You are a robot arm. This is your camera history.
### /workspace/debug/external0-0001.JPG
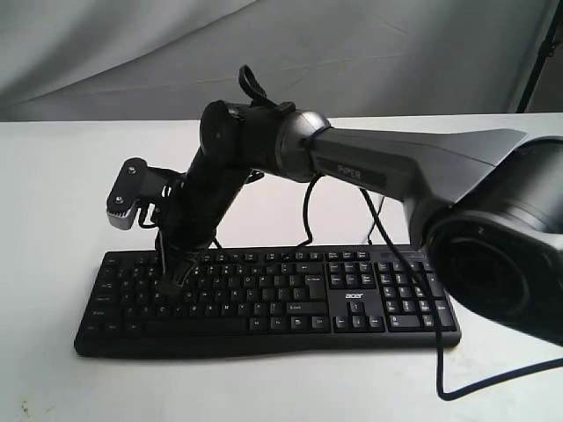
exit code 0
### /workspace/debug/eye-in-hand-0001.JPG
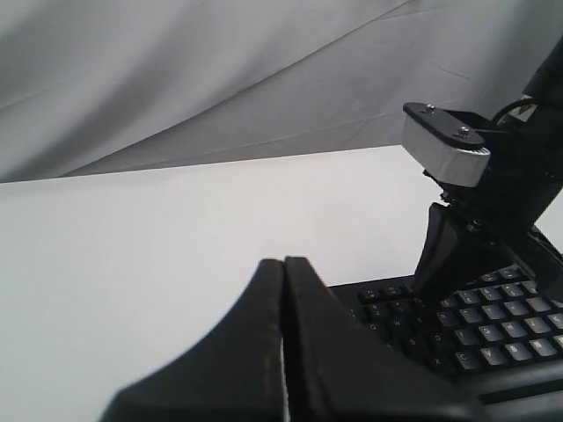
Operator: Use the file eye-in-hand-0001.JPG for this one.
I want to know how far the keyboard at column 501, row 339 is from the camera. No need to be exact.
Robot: Around 327mm
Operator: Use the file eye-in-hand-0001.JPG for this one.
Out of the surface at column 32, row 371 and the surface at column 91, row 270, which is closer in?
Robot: The surface at column 32, row 371
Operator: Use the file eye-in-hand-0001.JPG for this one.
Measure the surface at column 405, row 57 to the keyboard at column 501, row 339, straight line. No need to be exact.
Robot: Around 800mm
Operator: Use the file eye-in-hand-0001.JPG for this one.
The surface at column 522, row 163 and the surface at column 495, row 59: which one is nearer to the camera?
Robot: The surface at column 522, row 163
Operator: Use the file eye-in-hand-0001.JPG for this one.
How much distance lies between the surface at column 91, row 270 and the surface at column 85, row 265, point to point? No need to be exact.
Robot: Around 11mm
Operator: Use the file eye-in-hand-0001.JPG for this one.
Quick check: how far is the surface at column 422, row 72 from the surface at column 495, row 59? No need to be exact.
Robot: Around 167mm
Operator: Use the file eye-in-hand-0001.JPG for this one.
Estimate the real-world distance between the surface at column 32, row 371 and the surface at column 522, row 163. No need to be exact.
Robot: Around 372mm
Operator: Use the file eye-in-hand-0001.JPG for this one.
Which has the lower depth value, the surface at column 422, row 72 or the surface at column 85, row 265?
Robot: The surface at column 85, row 265
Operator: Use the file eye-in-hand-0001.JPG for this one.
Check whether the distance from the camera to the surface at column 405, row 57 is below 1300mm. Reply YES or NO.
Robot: YES
